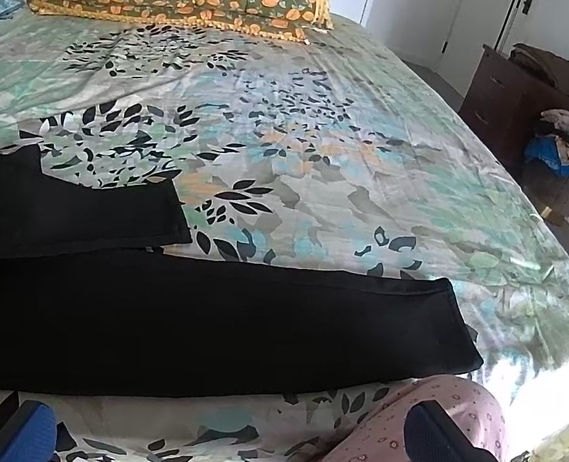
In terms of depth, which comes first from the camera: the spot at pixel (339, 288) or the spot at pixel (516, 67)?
the spot at pixel (339, 288)
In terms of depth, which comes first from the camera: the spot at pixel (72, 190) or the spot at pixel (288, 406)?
the spot at pixel (288, 406)
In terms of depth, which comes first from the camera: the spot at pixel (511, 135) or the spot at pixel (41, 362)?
the spot at pixel (41, 362)
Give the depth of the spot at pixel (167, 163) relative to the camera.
0.593 metres
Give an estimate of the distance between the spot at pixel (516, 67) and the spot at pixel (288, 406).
2.042 metres
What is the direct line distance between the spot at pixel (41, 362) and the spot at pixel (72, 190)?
0.250 metres
